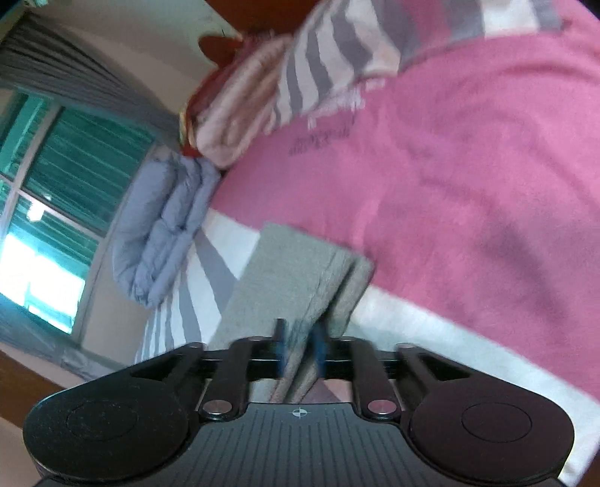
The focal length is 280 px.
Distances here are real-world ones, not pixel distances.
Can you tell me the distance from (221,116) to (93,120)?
143.0 centimetres

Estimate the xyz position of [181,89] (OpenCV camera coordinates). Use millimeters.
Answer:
(-800, -1162, 1510)

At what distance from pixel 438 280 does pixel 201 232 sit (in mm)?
715

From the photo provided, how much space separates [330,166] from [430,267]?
0.182m

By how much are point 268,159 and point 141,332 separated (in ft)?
5.559

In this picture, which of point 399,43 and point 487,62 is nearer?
point 487,62

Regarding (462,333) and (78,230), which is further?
(78,230)

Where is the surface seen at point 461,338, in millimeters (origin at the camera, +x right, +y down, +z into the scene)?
(68, 32, 100)

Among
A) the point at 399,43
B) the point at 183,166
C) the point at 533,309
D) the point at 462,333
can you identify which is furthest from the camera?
the point at 183,166

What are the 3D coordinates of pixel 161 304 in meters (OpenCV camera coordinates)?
(-0.490, 0.152, 0.898)

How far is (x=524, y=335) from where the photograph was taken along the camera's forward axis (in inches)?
3.06

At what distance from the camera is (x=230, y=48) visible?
2.746 feet

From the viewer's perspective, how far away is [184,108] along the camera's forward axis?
75.9cm

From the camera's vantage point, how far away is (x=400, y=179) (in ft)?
0.579

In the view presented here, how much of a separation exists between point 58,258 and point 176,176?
1.446m

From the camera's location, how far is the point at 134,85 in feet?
4.332

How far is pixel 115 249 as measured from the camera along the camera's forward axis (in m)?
0.810

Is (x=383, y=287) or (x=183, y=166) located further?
(x=183, y=166)

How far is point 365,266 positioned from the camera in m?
0.153

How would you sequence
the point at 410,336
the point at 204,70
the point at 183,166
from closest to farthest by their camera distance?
1. the point at 410,336
2. the point at 183,166
3. the point at 204,70

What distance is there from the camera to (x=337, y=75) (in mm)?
376

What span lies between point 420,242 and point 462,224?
26 mm

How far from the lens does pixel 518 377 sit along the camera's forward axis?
0.239ft
